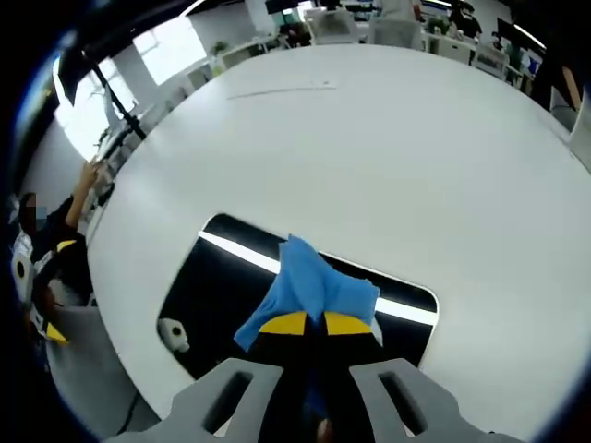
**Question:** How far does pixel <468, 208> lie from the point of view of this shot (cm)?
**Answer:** I'd estimate 14.1 centimeters.

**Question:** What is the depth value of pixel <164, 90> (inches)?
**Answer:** 110.3 inches from the camera.

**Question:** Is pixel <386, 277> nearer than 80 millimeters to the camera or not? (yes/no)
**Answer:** No.

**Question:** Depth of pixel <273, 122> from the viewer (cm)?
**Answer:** Roughly 27.3 centimeters.

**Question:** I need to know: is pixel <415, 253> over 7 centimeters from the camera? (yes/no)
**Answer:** Yes.

